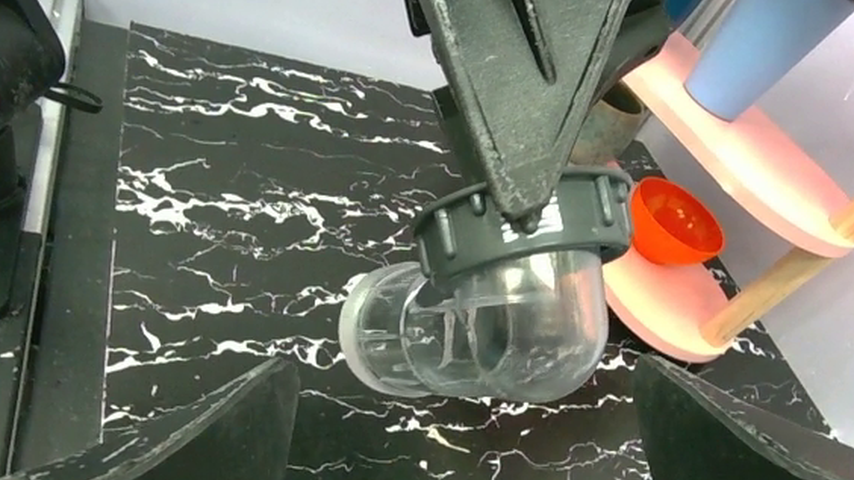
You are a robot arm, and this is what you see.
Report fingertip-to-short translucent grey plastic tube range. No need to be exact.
2 cm.
